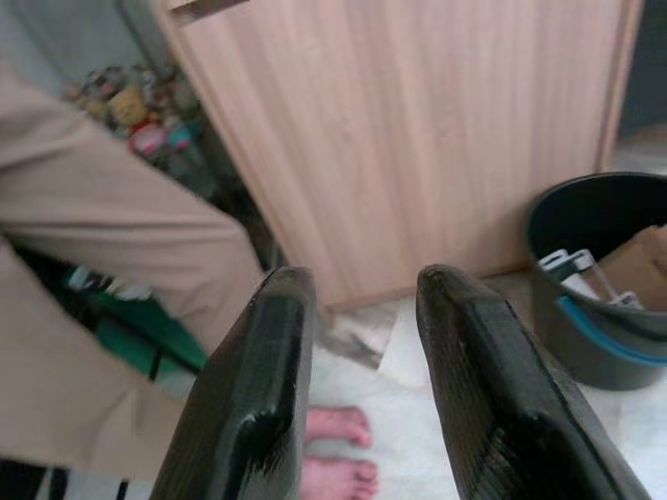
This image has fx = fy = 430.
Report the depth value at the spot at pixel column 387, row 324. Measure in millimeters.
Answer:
921mm
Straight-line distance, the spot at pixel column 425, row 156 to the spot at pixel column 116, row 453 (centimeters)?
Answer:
55cm
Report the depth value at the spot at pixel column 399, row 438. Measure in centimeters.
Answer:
76cm
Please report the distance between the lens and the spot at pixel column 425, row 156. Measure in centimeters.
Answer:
64cm
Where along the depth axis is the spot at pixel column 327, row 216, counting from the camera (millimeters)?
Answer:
712mm
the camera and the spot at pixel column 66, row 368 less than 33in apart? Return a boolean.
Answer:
true
